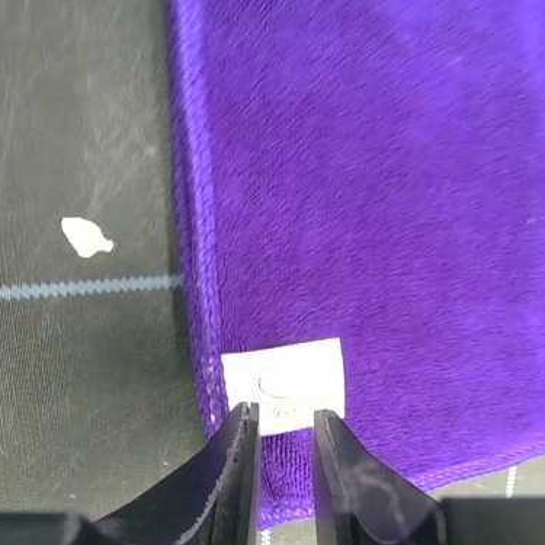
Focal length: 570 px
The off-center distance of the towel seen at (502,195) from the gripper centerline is 69 millimetres to the right.
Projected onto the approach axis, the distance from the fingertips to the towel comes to 72 millimetres.
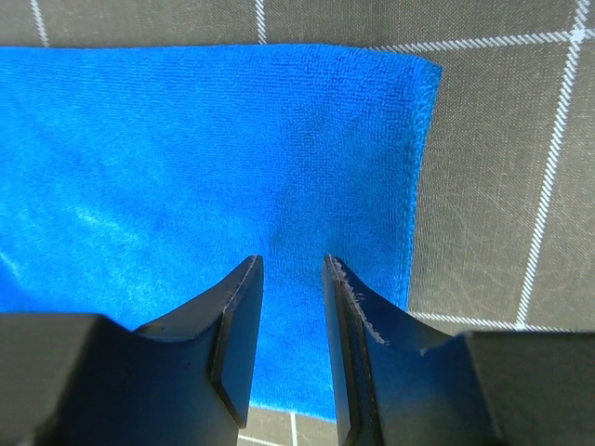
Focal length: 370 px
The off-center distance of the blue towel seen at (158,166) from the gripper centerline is 61 millimetres to the left.
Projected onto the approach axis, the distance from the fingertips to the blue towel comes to 43 millimetres.
